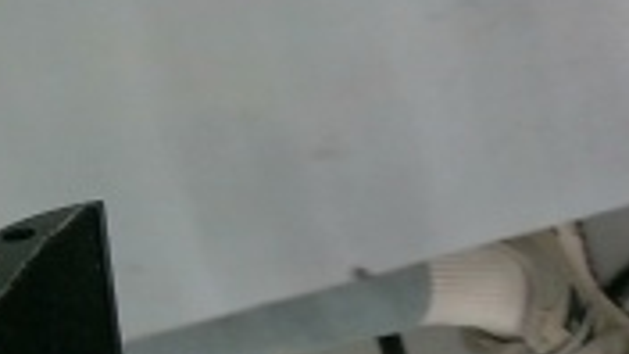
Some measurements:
[request] Looking at this photo, what's the depth of the shoe at pixel 573,330? No need to be exact.
[reply] 569 mm.
[request] how far is it the point at 109,76 to the shoe at pixel 573,330
No need to be exact.
[reply] 499 mm.
[request] From the point at 69,76, how far is the point at 512,327? No need to be exact.
[reply] 478 mm.
[request] How far into the scene is the point at 620,66, counting from the camera? No need to be exact.
[reply] 141 mm.
